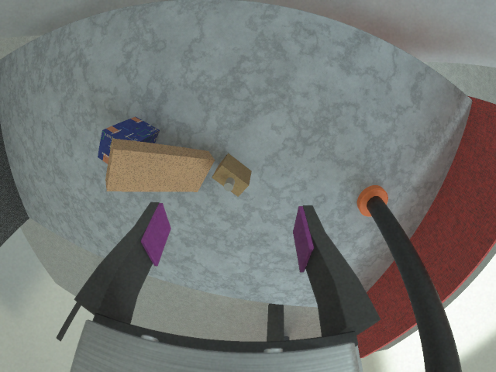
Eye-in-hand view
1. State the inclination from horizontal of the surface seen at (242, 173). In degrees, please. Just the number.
90
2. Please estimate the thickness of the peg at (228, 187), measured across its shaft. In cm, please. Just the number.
2
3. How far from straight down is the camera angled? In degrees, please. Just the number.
29
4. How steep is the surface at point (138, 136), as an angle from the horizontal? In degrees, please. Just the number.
90
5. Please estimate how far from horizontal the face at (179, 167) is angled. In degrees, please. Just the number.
44
